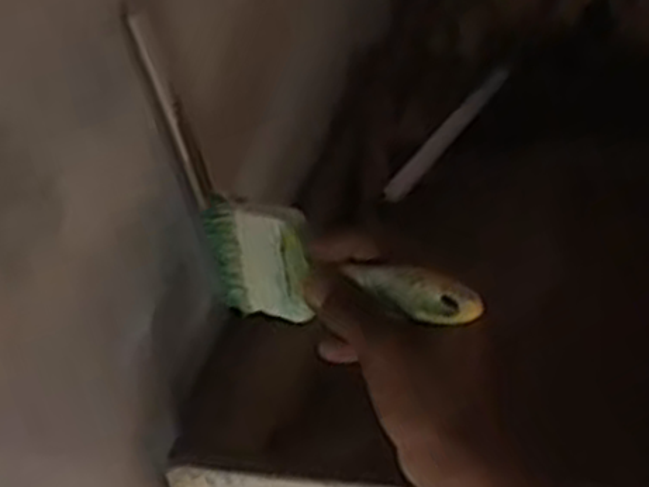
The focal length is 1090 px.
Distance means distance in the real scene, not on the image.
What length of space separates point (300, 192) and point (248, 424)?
0.237m

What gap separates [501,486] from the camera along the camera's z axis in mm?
482

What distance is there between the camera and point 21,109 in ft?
1.640

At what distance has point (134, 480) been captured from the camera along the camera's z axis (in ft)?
2.001

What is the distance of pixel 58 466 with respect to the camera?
0.538m

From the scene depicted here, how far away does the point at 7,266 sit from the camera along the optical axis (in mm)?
496

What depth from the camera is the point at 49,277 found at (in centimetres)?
53.0

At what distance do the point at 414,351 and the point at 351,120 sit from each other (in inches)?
16.12

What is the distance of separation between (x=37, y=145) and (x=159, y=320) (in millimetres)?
156

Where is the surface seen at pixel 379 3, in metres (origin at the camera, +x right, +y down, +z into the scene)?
(0.054, -0.225, 1.053)

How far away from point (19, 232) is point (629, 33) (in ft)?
1.739

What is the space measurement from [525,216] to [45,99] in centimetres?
51.7

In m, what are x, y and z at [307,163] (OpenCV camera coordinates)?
(-0.012, -0.061, 0.866)

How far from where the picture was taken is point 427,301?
20.31 inches

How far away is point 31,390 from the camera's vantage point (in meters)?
0.516

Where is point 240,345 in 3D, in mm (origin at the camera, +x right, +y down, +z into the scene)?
(-51, 64, 677)

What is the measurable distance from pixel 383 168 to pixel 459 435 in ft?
1.143

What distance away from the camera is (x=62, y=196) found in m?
0.538
